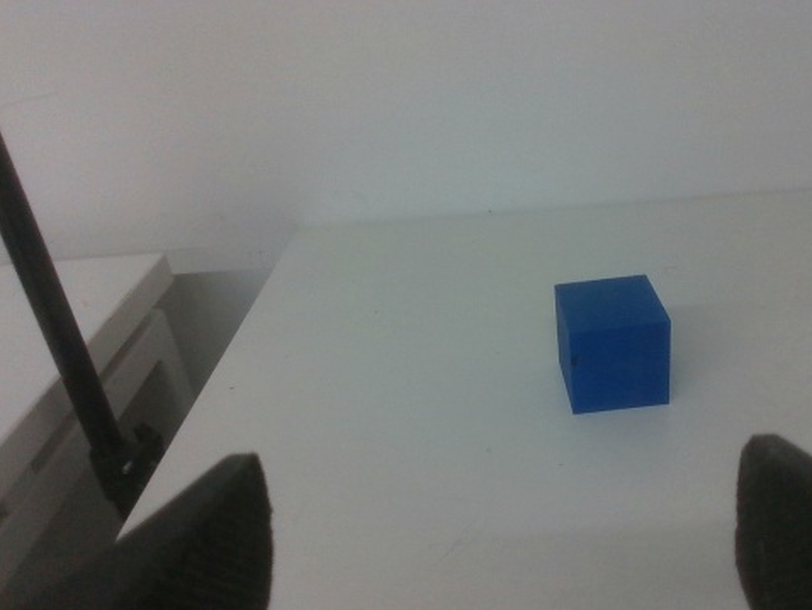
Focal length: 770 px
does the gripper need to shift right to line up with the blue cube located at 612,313 Yes.
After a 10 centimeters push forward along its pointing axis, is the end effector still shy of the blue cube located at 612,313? Yes.
